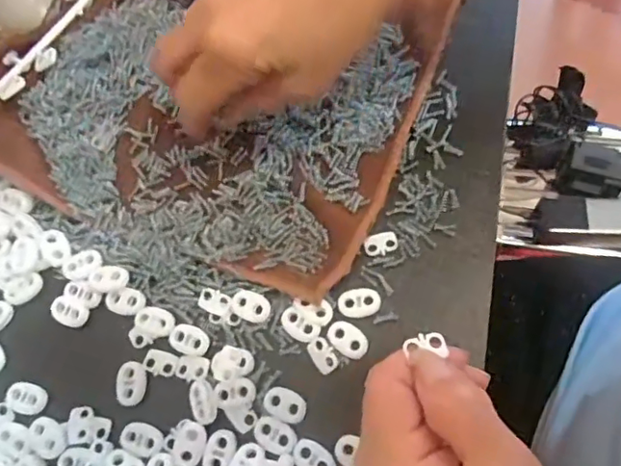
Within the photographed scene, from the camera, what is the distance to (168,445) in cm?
28.0

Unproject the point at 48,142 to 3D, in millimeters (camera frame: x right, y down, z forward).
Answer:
(-164, -57, 347)

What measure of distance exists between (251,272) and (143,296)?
64 millimetres

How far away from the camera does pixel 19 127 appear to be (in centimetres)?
35.4

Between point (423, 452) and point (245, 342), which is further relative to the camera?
point (245, 342)

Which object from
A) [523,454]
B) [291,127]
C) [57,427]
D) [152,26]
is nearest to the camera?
[523,454]

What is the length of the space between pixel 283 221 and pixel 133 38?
0.171 meters

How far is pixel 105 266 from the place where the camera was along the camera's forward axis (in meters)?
0.312

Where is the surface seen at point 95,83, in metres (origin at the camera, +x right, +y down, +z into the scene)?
(-0.141, -0.098, 0.362)

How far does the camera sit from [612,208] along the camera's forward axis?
0.698m

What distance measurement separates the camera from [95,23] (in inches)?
14.71

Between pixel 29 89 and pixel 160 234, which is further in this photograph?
pixel 29 89

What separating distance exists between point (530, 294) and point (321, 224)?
1.070ft

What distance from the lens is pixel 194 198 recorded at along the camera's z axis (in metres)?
0.324

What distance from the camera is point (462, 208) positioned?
30.5 cm

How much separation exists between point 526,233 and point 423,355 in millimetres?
577

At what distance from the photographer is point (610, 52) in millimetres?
1184

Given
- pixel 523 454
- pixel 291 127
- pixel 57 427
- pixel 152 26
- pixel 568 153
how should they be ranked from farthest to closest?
1. pixel 568 153
2. pixel 152 26
3. pixel 291 127
4. pixel 57 427
5. pixel 523 454

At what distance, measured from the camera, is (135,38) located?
0.368 metres

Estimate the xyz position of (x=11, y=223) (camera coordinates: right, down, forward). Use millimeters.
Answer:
(-178, -5, 330)

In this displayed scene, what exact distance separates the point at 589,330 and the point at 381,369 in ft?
0.829

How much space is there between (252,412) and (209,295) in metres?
0.067

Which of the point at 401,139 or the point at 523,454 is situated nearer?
the point at 523,454
